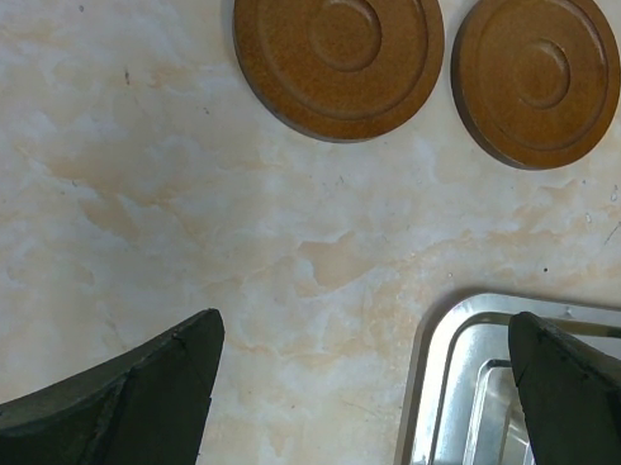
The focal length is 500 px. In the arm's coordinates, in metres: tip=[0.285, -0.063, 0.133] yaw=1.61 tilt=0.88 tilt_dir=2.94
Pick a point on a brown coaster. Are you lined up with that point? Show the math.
Brown coaster: at (340, 33)
Going straight down, the gripper lands at: (306, 293)
Offset right in the image ≈ 0.016 m
Offset up in the image ≈ 0.133 m
Image right, in the arm's axes = (cos(yaw), sin(yaw)) = (cos(1.61), sin(1.61)) = (-0.039, 0.999)
Image up, in the arm's axes = (-sin(yaw), cos(yaw)) = (-0.999, -0.039)
Move = offset right × image right + offset up × image up = 0.016 × (-0.039, 0.999) + 0.133 × (-0.999, -0.039) = (-0.133, 0.011) m
Target = tip + move = (0.285, -0.063) + (-0.133, 0.011) = (0.152, -0.052) m
Length of the move = √((-0.133)² + 0.011²) = 0.133 m
Lined up (within 0.02 m)? 0.133 ≥ 0.02, so no
